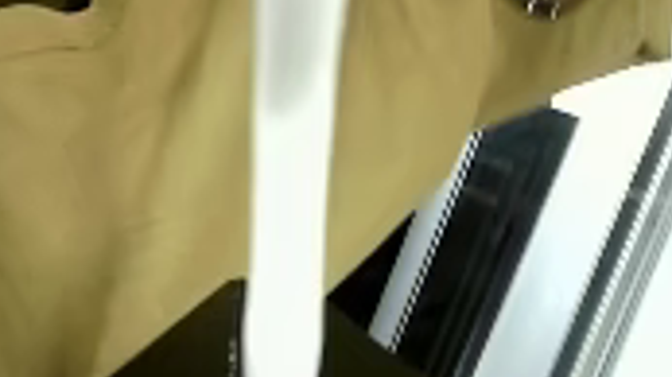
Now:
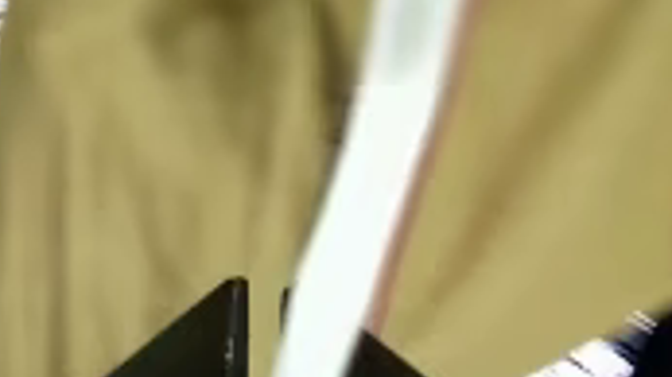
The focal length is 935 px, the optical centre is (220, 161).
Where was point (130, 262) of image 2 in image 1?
out of view
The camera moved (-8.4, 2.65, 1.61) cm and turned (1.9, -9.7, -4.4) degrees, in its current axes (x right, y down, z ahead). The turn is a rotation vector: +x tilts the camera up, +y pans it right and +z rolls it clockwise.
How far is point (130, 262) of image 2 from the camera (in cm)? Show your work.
In image 1: out of view, so can't triangulate
Depth ≈ 31.1 cm
